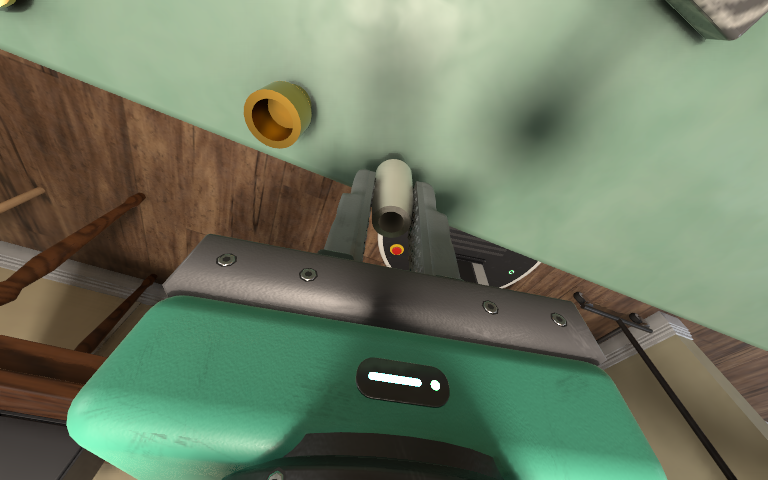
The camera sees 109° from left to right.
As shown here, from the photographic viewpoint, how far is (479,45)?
14.9cm

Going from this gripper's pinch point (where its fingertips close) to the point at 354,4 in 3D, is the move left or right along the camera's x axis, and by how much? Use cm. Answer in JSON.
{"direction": "left", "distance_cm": 2.0}

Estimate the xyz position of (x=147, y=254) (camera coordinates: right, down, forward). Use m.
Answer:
(-1.193, 0.073, 1.398)

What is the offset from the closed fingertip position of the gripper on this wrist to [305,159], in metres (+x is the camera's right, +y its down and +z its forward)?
(-0.060, -0.028, 0.033)

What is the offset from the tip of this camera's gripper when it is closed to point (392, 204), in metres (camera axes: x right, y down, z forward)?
(-0.001, 0.012, -0.032)

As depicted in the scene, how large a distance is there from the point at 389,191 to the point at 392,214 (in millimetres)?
18

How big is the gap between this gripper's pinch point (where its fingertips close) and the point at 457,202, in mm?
70

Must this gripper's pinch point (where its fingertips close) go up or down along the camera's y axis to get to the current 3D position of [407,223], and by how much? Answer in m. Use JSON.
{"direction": "down", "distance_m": 0.021}

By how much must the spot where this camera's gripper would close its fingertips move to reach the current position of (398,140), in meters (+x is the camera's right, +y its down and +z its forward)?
(0.005, -0.037, 0.021)

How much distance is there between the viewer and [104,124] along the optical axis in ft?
3.257

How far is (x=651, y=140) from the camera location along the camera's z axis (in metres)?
0.176

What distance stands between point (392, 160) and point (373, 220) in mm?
50

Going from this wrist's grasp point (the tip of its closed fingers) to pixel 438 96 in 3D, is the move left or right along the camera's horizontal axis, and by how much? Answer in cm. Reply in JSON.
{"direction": "right", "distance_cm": 2.8}

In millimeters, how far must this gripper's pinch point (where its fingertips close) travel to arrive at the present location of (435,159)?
49

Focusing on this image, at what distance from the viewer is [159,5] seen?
14.5 cm

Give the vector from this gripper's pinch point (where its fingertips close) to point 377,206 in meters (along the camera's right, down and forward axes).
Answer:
(-0.008, 0.012, -0.029)

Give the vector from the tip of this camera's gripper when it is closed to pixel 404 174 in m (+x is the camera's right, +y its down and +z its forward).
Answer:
(0.007, -0.008, -0.007)

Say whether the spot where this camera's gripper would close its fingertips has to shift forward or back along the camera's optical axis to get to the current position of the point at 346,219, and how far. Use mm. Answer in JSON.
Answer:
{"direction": "back", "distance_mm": 47}

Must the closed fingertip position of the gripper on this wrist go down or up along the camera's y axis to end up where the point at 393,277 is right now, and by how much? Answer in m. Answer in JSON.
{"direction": "down", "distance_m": 0.039}

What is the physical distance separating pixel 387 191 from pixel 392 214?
0.057ft
